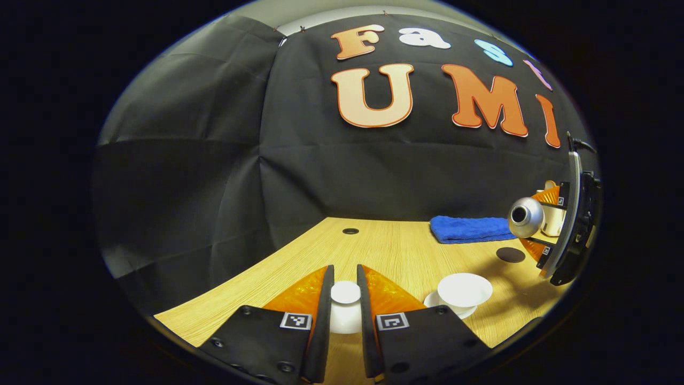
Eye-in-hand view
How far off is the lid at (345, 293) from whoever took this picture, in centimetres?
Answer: 9.7 centimetres
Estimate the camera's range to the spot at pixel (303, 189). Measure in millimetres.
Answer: 683 millimetres
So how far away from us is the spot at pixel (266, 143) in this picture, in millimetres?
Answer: 632 millimetres
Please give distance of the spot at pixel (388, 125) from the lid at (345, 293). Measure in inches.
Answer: 23.7 inches
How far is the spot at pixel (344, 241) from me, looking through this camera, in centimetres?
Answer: 49.9 centimetres
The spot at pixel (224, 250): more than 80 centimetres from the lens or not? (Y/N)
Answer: N
